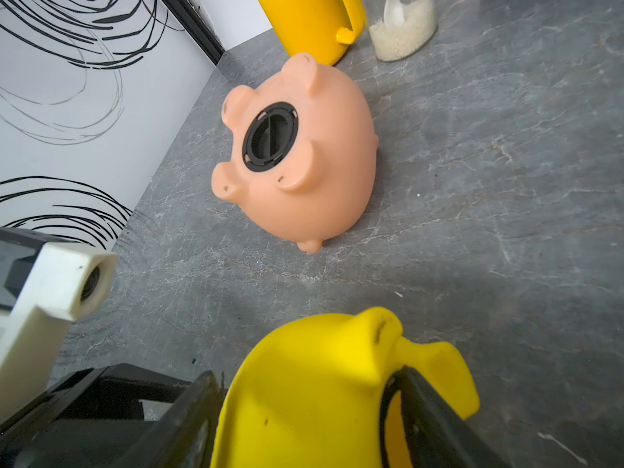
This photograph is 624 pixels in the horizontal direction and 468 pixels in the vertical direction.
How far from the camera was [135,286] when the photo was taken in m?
0.357

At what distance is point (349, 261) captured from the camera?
0.668 ft

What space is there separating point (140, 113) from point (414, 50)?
529mm

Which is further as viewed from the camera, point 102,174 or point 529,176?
point 102,174

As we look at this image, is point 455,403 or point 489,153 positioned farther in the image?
point 489,153

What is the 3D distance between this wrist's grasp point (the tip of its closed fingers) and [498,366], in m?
0.105

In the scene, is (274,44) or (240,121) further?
(274,44)

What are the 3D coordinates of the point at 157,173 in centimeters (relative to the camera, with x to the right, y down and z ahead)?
(-29.2, -10.6, 48.8)

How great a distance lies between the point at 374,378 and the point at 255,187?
4.38 inches

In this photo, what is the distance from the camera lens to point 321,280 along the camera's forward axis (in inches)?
8.26

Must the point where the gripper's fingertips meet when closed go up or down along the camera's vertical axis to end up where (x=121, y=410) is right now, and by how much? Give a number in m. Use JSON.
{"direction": "down", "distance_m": 0.046}

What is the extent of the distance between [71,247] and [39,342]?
4.4 cm

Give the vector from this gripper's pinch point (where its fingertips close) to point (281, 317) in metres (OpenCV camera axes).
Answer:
(-0.024, 0.013, 0.119)

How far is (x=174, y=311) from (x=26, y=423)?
18.0 cm

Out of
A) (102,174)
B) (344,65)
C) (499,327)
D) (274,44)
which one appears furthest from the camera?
(102,174)

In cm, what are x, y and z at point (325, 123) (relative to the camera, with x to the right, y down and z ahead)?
(0.7, -5.7, 14.6)

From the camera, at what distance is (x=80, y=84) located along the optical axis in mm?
452

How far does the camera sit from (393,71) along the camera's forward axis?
0.269m

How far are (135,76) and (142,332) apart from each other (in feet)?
1.575

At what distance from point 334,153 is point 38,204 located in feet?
1.786

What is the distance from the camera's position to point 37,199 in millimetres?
424

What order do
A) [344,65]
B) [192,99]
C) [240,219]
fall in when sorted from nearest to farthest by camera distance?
1. [240,219]
2. [344,65]
3. [192,99]

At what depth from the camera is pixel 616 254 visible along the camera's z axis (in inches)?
5.16

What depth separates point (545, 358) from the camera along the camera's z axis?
0.128 meters

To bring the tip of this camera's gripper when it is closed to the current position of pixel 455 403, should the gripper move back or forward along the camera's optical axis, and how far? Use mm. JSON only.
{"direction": "forward", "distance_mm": 18}

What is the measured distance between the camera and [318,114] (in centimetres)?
14.6

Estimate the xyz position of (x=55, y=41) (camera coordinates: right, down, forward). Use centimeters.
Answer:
(-42.5, -29.7, 42.3)
